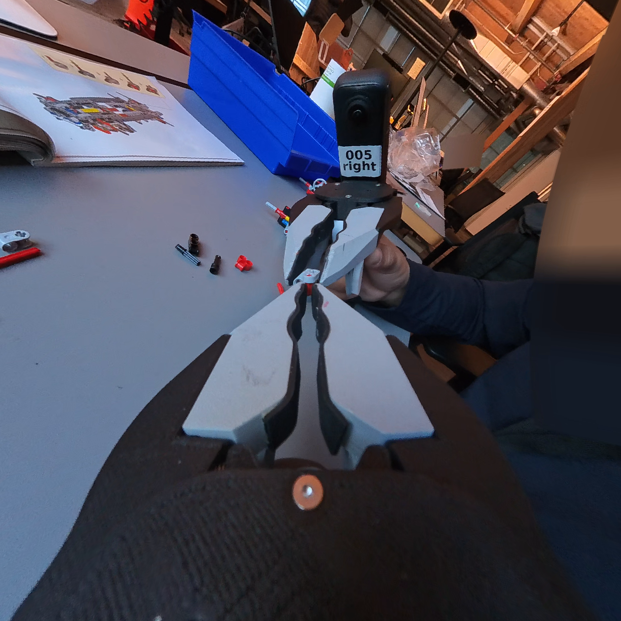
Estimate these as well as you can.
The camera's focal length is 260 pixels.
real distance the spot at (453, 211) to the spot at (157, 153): 124.7 in.
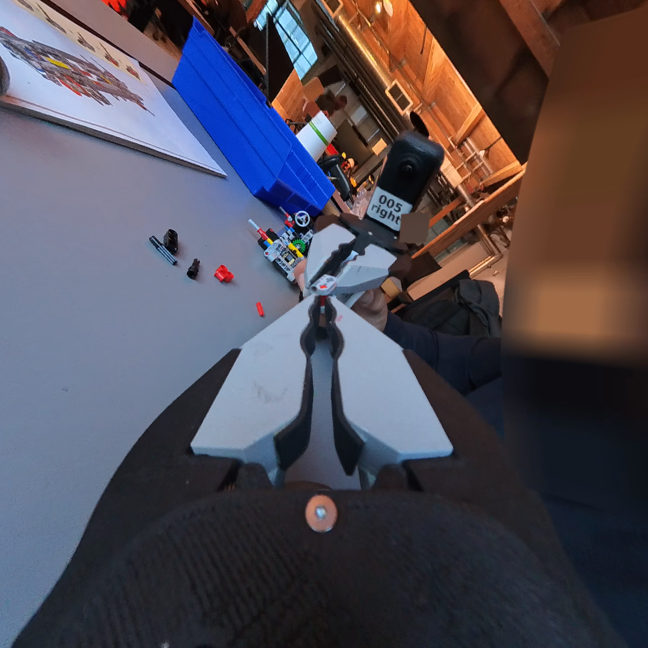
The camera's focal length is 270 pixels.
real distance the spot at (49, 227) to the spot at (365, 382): 7.5 in.
